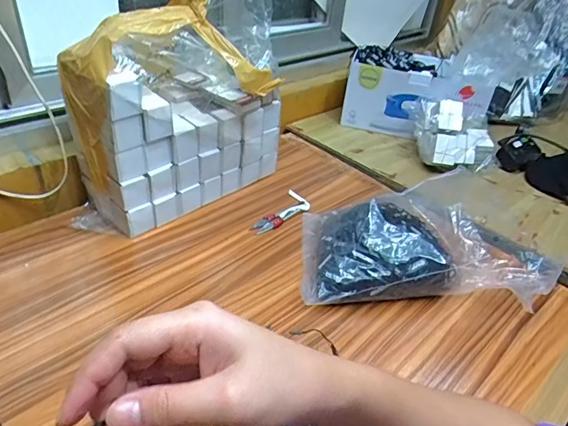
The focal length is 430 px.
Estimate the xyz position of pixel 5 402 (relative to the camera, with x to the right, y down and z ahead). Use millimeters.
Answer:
(-255, 174, 398)

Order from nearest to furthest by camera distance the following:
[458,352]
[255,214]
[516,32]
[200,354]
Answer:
[200,354] < [458,352] < [255,214] < [516,32]

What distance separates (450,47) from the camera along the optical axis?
42.54 inches

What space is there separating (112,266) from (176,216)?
0.12m

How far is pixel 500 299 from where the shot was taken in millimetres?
549

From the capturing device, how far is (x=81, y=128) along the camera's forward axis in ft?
1.79

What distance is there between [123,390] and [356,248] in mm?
361

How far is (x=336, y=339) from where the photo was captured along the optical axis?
0.48 m

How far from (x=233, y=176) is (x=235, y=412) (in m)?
0.51

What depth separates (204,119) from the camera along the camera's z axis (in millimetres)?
593

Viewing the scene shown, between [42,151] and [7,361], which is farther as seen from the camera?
[42,151]

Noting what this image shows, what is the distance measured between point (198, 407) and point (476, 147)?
0.74 metres

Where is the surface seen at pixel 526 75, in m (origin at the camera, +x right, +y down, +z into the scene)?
(0.508, -0.288, 0.910)

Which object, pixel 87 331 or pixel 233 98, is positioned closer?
pixel 87 331

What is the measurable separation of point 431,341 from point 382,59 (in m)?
0.59

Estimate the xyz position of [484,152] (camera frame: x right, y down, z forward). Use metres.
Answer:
(0.370, -0.111, 0.802)

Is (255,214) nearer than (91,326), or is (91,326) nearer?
(91,326)

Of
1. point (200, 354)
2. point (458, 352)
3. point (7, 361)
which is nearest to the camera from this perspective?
point (200, 354)

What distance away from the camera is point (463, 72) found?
2.666 feet

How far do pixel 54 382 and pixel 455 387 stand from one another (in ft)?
1.33

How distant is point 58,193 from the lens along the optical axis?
0.63 m

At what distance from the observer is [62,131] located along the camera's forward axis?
591 millimetres

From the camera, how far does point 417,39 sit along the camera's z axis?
48.04 inches
